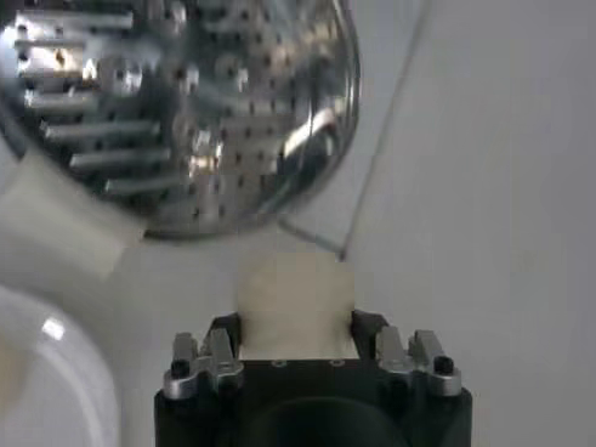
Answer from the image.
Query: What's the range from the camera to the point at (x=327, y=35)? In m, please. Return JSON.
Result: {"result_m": 0.383}
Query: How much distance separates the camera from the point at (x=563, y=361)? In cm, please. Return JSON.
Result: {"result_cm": 81.0}
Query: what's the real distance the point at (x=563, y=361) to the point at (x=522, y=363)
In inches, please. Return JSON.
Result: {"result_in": 4.9}
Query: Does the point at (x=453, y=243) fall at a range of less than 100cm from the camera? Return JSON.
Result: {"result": true}
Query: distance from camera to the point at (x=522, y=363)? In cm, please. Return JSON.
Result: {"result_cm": 75.6}
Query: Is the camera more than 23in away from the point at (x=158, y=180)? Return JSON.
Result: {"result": false}
